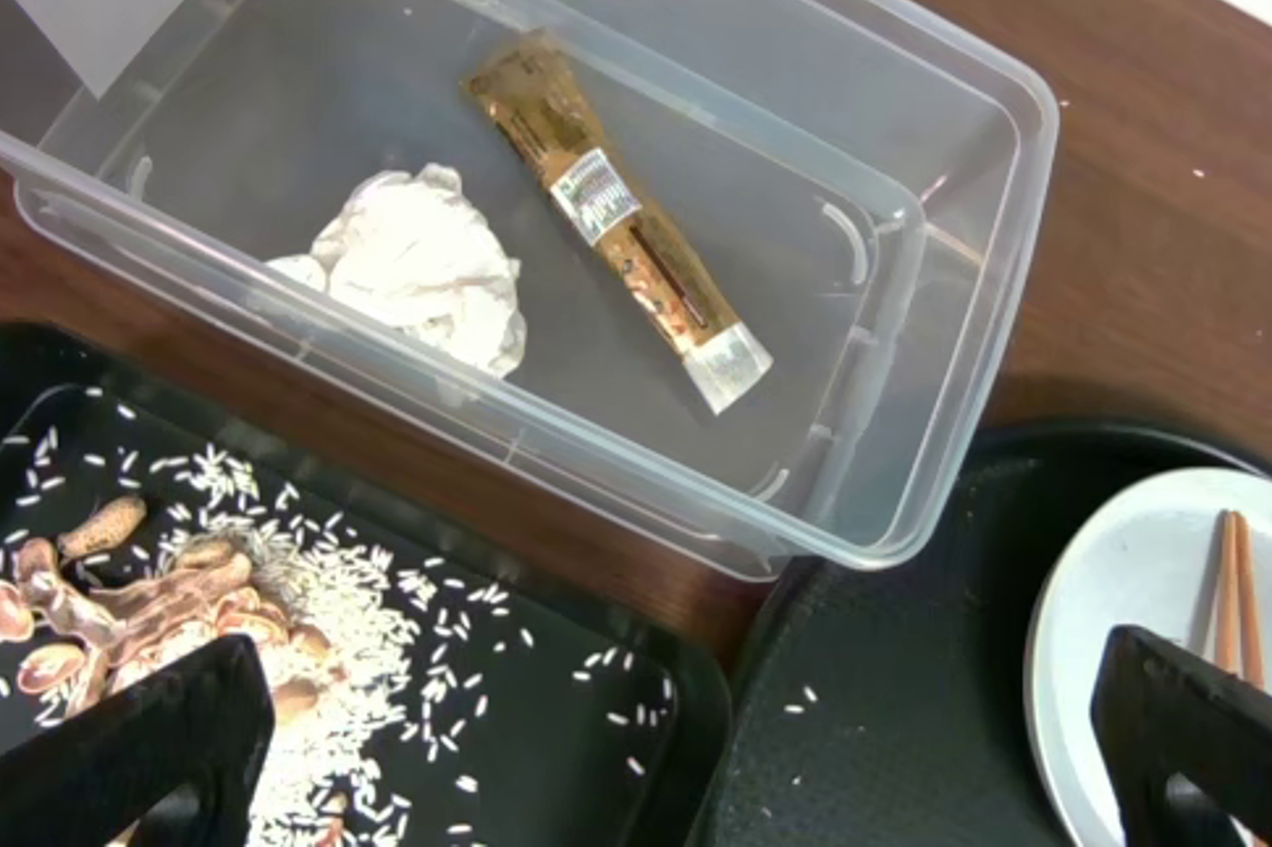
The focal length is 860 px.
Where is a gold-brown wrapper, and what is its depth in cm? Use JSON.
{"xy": [525, 90], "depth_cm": 33.9}
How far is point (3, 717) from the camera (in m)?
0.263
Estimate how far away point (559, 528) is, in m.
0.318
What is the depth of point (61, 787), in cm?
6.5
